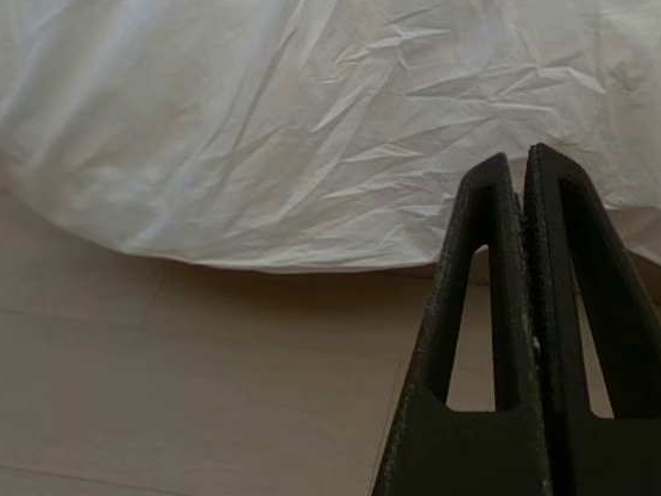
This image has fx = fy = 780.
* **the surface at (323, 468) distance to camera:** 887mm
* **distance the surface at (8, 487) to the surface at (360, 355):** 412mm
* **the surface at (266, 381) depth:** 968mm
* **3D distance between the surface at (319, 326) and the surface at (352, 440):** 163mm
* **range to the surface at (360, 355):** 972mm
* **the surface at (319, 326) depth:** 1006mm
